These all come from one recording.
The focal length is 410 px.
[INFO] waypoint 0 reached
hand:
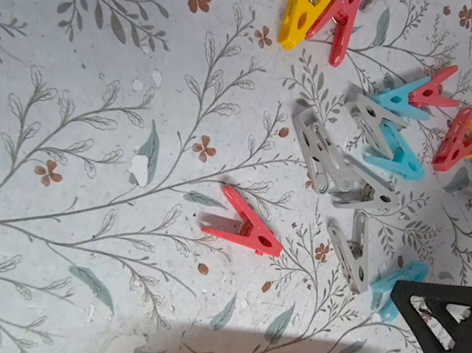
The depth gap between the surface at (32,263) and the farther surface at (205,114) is 43 millimeters.
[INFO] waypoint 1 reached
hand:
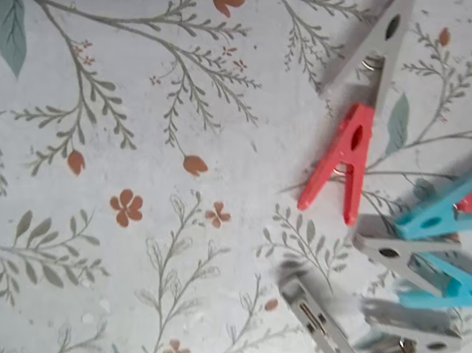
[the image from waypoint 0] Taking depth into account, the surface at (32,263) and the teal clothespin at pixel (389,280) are 261 millimeters apart.
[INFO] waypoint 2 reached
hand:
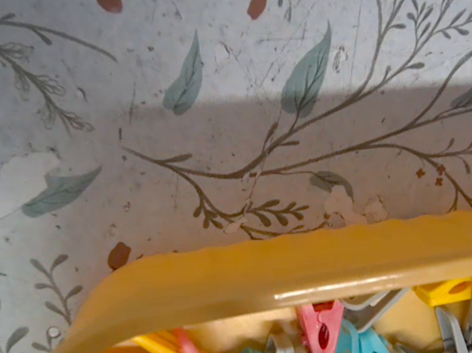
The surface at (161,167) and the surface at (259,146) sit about 39 millimeters from each other.
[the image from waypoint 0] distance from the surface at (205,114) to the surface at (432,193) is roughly 214 millimeters
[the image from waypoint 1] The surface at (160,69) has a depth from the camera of 201 millimeters.
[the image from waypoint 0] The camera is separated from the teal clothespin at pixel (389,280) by 330 millimeters.
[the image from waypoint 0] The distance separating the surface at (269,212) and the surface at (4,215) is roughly 152 millimeters.
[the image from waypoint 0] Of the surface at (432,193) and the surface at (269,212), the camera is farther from the surface at (432,193).
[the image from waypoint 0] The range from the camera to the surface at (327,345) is 302 millimeters.
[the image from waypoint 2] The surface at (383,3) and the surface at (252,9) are 51 millimeters apart.
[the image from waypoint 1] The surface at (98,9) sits 196 millimeters from the camera.
